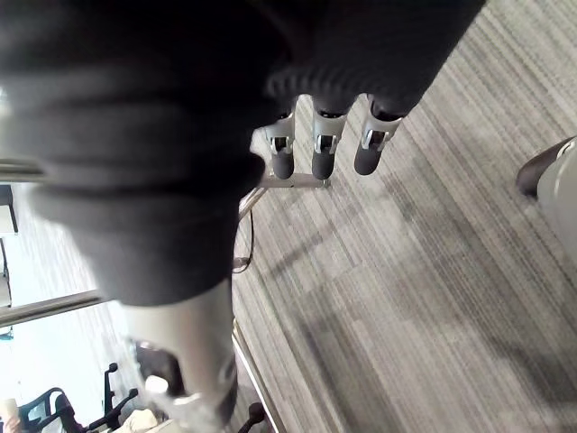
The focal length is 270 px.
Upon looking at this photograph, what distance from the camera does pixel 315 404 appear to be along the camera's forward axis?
80.7 cm

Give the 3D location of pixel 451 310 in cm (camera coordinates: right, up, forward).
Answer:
(35.4, -17.4, 56.4)

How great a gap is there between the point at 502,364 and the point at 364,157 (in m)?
0.59

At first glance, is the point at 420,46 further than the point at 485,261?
No

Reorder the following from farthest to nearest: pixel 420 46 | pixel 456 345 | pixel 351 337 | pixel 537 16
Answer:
pixel 351 337 > pixel 456 345 > pixel 537 16 > pixel 420 46

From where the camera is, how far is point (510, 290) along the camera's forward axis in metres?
0.50

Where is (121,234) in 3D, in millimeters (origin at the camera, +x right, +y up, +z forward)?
(-36, -1, 60)

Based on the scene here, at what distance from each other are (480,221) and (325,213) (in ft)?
1.10

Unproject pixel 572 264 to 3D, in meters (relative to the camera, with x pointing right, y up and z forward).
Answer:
(0.490, -0.063, 0.444)

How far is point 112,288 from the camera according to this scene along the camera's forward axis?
71 mm

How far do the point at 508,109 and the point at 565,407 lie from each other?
540 mm

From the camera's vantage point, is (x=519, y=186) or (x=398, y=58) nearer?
(x=398, y=58)

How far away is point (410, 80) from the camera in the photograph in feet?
0.24

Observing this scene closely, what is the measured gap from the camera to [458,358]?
564 millimetres

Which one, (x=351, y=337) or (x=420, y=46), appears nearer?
(x=420, y=46)

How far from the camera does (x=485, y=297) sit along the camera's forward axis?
525mm

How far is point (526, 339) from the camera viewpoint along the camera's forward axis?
491 mm

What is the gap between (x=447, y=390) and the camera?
58.0 centimetres

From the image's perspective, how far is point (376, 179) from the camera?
630 mm

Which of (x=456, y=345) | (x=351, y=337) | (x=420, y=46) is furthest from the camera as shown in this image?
(x=351, y=337)

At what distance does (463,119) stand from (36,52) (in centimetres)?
63.9

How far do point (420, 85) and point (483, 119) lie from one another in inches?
22.02

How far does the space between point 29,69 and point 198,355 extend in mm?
77
